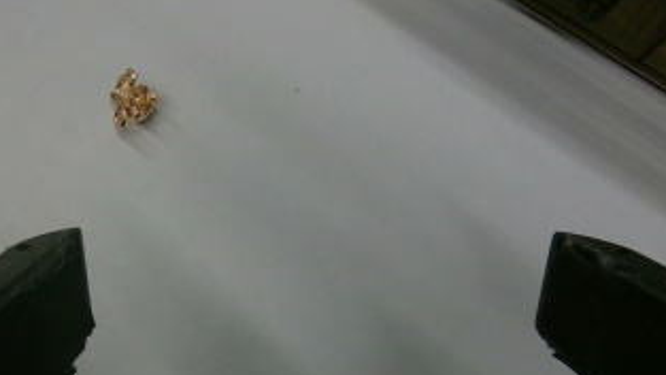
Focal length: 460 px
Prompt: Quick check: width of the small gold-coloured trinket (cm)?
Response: 1.4 cm

